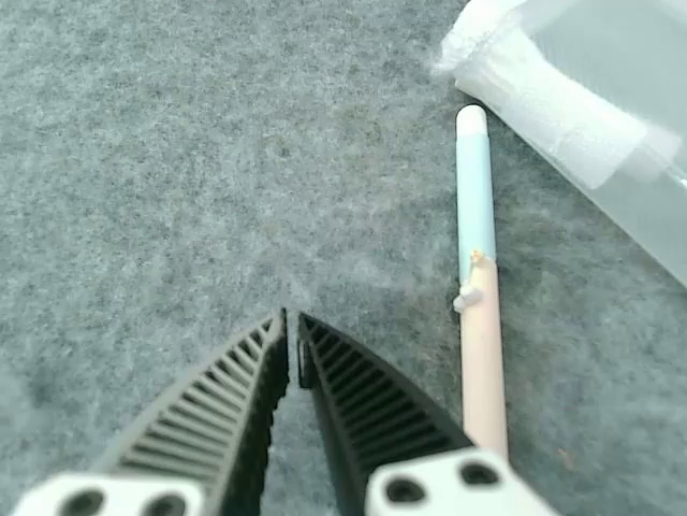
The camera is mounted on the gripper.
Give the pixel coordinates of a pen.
480,291
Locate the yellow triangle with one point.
Not in frame
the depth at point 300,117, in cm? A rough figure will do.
19
